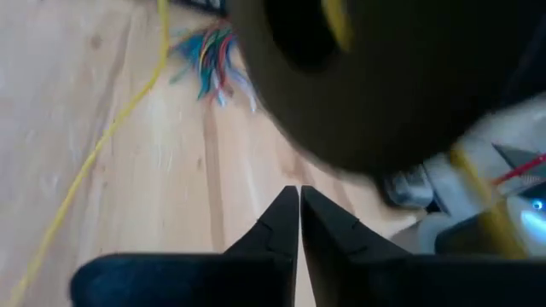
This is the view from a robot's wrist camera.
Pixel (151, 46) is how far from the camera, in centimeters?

I'd say 34.4 centimeters.

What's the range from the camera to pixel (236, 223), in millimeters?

Estimated at 249 millimeters.

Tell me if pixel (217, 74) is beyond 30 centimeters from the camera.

yes

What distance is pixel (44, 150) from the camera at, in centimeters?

It's about 21.4 centimeters away.

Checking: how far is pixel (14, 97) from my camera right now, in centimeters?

That's 22.9 centimeters.

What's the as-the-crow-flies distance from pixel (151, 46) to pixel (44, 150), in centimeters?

Best guess: 18.6 centimeters.

